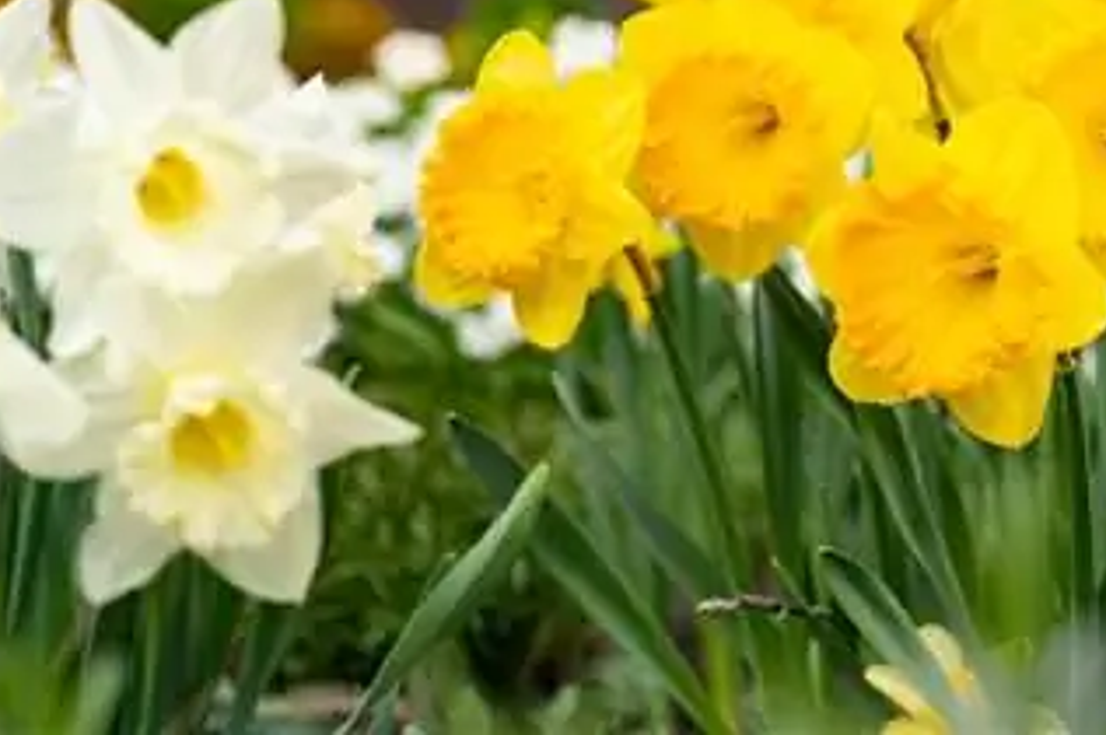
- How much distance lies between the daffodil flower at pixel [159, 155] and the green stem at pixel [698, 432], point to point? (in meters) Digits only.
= 0.31
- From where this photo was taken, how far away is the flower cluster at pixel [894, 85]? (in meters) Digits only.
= 1.41
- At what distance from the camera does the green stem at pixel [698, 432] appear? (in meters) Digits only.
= 1.55
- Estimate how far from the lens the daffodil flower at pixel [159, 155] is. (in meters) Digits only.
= 1.28
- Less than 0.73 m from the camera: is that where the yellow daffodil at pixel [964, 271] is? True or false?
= false
